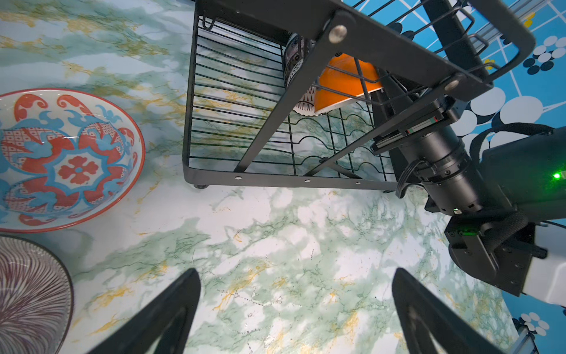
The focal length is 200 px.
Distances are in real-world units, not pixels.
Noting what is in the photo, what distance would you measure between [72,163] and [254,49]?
0.324 m

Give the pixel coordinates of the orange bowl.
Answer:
(346, 82)

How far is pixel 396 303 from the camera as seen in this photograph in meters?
0.091

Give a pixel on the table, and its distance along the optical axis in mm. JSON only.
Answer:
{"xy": [276, 244], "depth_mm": 287}

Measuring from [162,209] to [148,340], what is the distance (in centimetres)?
20.6

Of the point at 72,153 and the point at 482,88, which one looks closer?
the point at 482,88

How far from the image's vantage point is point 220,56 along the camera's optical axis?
352 mm

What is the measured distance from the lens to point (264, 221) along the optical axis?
291 mm

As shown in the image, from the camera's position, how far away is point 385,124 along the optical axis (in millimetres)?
180

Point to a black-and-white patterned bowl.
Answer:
[294, 59]

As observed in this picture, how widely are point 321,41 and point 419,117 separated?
0.160 m

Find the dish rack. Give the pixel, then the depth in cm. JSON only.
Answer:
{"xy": [276, 181], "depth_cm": 26.2}

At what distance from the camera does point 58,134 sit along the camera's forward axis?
0.209 metres

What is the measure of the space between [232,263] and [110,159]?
18.2cm

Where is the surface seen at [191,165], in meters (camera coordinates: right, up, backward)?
(-0.137, 0.002, -0.269)

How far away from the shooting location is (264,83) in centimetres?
37.5

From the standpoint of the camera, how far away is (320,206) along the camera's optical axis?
346mm

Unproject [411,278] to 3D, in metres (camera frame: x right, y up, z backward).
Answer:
(0.051, -0.044, -0.084)

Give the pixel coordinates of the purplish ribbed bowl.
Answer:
(27, 294)

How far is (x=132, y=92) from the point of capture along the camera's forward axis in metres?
0.267

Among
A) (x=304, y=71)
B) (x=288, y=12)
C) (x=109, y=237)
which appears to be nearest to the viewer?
(x=288, y=12)

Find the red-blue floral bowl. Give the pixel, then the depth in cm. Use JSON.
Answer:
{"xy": [65, 159], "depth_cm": 20.9}

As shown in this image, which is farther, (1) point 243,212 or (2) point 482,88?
(1) point 243,212
